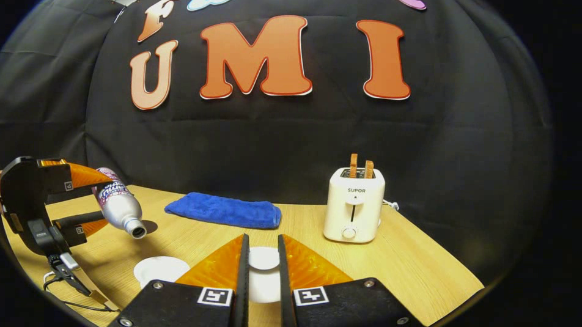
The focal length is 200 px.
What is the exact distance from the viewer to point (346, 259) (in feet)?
1.10

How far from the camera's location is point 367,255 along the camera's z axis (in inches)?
13.21

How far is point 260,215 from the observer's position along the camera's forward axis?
0.52 meters

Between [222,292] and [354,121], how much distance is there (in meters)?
0.54

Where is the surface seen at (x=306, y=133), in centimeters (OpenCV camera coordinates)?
(4.7, -9.8, 56.6)

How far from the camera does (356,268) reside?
300 mm

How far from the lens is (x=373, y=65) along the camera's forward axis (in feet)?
1.49

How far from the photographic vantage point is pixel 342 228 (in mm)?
382

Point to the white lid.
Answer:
[264,258]

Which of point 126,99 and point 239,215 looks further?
point 126,99

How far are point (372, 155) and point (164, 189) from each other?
79.9 centimetres

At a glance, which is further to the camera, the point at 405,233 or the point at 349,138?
the point at 349,138

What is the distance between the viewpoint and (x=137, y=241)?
324mm

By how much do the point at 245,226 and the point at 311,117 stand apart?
38.5cm

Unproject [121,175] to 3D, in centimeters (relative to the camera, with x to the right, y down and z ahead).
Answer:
(-84.6, 8.7, 72.2)

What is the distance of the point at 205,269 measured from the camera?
0.09 meters

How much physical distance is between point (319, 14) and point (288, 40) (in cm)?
15.2

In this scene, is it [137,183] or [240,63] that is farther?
[137,183]
